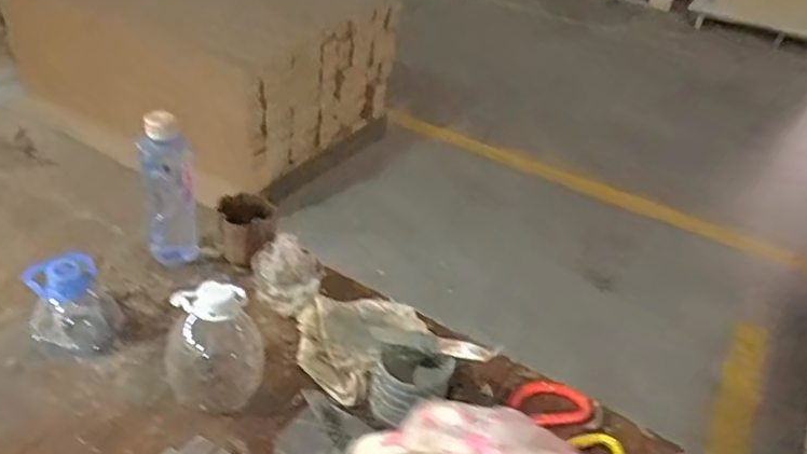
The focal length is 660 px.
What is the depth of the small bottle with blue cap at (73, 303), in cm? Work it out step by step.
Endpoints: (30, 319), (125, 319)
Real span ≈ 9.7 cm
Span in the image = 125 - 30 = 95 px
Distance from the camera = focal length · real span / span in the image = 660 · 9.7 / 95 = 67.4 cm
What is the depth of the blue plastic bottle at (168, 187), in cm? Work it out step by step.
Endpoints: (160, 109), (174, 266)
Real span ≈ 18.2 cm
Span in the image = √((174 - 160)² + (266 - 109)²) = 158 px
Distance from the camera = focal length · real span / span in the image = 660 · 18.2 / 158 = 76.0 cm
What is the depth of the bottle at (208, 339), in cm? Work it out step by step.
Endpoints: (212, 280), (212, 413)
Real span ≈ 12.7 cm
Span in the image = 413 - 280 = 133 px
Distance from the camera = focal length · real span / span in the image = 660 · 12.7 / 133 = 63.0 cm
